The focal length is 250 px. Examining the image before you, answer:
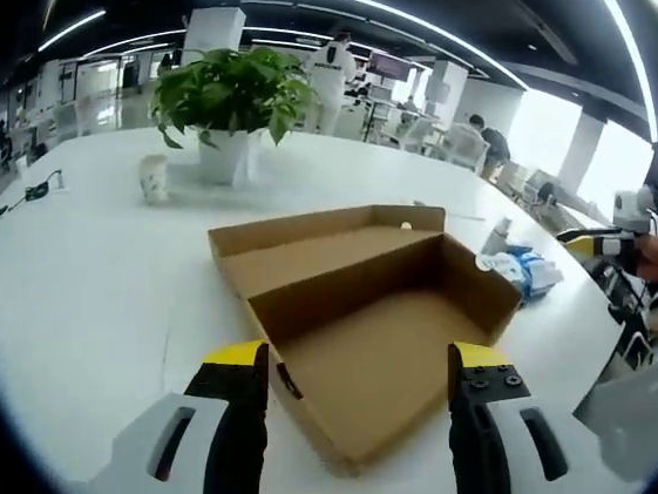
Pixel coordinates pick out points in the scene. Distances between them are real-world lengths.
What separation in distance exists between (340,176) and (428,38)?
554.2 cm

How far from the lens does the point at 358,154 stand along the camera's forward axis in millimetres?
879

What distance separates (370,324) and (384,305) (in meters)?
0.04

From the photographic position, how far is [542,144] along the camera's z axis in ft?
10.74

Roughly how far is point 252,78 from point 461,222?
60.0 centimetres

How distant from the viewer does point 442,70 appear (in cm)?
457.4

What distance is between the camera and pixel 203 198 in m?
0.45

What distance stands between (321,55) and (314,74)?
232mm

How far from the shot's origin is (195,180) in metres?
0.50

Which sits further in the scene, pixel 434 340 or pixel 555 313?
pixel 555 313

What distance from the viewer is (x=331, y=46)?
198.8cm

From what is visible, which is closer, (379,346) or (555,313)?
(379,346)

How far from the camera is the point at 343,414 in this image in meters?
0.20

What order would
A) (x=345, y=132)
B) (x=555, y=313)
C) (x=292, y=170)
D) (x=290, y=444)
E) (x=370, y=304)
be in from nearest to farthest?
(x=290, y=444)
(x=370, y=304)
(x=555, y=313)
(x=292, y=170)
(x=345, y=132)

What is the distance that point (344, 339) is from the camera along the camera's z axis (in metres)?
0.27

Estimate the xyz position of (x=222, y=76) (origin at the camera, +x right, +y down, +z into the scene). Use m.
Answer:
(-0.196, -0.293, 0.332)

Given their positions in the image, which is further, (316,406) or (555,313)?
(555,313)

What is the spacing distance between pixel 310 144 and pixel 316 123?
2084 millimetres

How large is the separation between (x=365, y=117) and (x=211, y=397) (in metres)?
3.42

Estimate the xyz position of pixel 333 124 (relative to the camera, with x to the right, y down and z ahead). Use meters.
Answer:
(0.033, -1.420, 2.658)

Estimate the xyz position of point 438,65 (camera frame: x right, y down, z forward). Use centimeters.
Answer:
(268.4, -468.8, 465.8)

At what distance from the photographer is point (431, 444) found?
17.6 centimetres

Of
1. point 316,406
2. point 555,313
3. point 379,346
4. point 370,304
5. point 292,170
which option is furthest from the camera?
point 292,170
